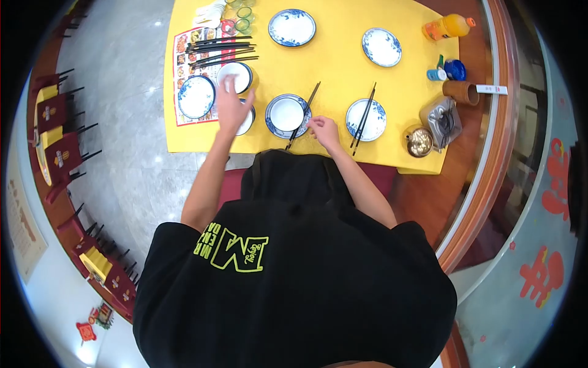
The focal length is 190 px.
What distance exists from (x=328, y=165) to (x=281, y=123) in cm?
21.6

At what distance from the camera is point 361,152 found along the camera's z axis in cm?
69.4

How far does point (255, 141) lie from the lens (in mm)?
694

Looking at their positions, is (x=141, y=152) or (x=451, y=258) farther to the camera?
(x=141, y=152)

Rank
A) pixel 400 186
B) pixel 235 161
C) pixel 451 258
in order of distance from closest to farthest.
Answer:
pixel 451 258
pixel 400 186
pixel 235 161

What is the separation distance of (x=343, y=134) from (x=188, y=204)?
0.562 metres

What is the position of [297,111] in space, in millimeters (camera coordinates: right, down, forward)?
(6, -255, 584)

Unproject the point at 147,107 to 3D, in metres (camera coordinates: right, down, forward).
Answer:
(-1.483, -0.821, 1.323)

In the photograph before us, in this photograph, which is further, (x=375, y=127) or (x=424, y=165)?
(x=424, y=165)

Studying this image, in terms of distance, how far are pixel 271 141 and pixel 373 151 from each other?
40.0cm

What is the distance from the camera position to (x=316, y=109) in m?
0.634

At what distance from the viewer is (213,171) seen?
15.81 inches

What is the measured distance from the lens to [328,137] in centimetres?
52.7

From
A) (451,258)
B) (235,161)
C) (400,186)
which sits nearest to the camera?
(451,258)

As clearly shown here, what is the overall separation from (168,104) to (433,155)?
120.9 centimetres

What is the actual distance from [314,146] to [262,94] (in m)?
0.271

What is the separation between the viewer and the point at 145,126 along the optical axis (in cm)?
142.1

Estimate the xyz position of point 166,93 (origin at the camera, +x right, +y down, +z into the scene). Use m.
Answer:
(-0.560, -0.413, 0.593)

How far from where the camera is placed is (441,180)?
0.715 m

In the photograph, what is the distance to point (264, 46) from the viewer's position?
0.523 metres

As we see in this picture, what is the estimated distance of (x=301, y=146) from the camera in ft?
2.275

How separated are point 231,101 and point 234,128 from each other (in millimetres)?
73

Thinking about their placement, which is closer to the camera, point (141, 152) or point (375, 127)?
point (375, 127)
